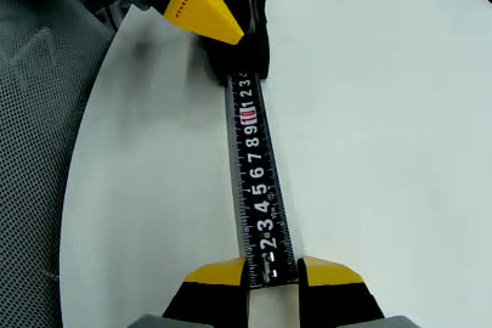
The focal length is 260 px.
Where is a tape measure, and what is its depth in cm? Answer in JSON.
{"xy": [265, 239], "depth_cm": 11.8}
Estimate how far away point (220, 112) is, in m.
0.182
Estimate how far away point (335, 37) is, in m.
0.219
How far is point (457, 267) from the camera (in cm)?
11.0
